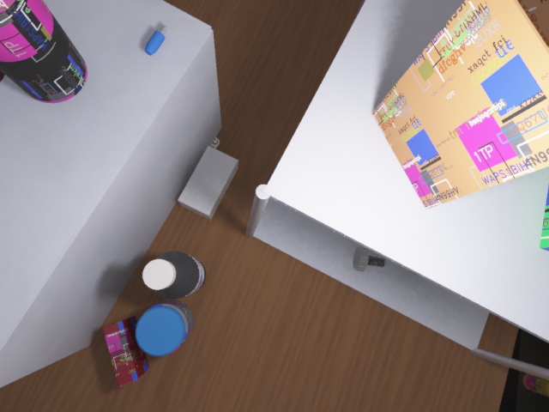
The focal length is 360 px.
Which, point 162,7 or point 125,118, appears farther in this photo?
point 162,7

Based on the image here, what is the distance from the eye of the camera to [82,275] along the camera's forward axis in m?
0.397

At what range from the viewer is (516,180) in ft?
1.094

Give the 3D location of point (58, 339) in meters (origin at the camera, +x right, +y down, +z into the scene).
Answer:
(-0.251, 0.155, 0.425)

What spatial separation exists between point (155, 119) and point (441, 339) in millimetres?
565

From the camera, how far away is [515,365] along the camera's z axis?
20.22 inches

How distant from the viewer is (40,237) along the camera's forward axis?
33.3 cm

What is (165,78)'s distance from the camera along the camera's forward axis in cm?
37.5

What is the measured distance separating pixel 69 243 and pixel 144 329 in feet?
0.619

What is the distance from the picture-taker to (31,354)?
37.5cm

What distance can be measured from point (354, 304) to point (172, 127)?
1.329 feet

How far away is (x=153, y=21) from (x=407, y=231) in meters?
0.333

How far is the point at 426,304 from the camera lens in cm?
61.6

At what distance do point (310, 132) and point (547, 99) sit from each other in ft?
0.576

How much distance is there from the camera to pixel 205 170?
580mm

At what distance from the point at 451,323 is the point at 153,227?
51.4 cm

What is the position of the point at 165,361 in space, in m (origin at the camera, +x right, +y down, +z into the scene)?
(-0.169, 0.240, 0.564)

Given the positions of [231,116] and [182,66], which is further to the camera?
[231,116]

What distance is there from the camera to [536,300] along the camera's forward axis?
313 mm

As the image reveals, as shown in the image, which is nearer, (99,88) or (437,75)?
(437,75)

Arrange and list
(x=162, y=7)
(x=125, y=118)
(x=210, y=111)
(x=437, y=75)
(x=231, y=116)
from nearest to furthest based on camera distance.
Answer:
(x=437, y=75)
(x=125, y=118)
(x=162, y=7)
(x=210, y=111)
(x=231, y=116)

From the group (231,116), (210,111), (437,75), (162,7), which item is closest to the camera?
(437,75)

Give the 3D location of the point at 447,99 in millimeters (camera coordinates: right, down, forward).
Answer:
(113, -69, 239)
